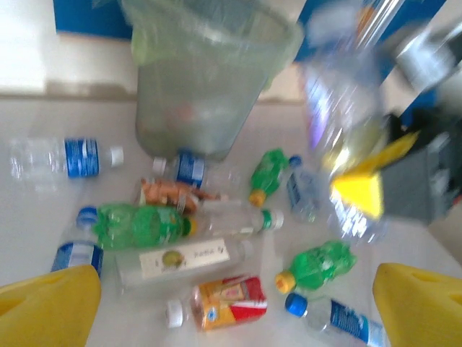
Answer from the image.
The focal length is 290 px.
Query: from the fingertips to the white label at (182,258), what's the x, y, z offset in cm? axes are x forward, y right, z down.
Result: (28.8, -6.8, 8.0)
Query: Give the coordinates of the green bottle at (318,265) relative to where the fingertips meet when the gripper is closed, in cm, camera axes x forward, y right, z down.
Result: (35.2, 13.6, 11.1)
